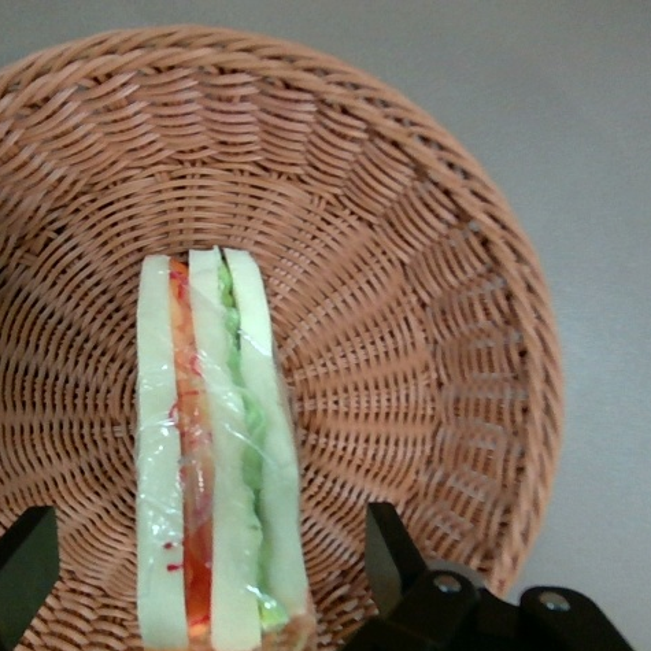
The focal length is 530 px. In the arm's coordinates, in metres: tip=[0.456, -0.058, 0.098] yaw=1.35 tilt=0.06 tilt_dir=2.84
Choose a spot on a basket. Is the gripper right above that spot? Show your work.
Basket: pixel (117, 147)
Where the gripper would land: (241, 506)
Gap right in the picture: about -0.054 m
Gap up in the picture: about 0.125 m
Picture right, in the arm's axes = (cos(yaw), sin(yaw)) = (cos(1.35), sin(1.35)) = (0.219, 0.976)
Picture up, in the arm's axes = (-sin(yaw), cos(yaw)) = (-0.976, 0.219)
Move = gap right * picture right + gap up * picture up = -0.054 * (0.219, 0.976) + 0.125 * (-0.976, 0.219) = (-0.134, -0.025) m
New position = tip + move = (0.456, -0.058) + (-0.134, -0.025) = (0.322, -0.083) m
Length of the move = sqrt((-0.134)^2 + (-0.025)^2) = 0.136 m
Lined up (within 0.02 m)? 0.136 >= 0.02, so no
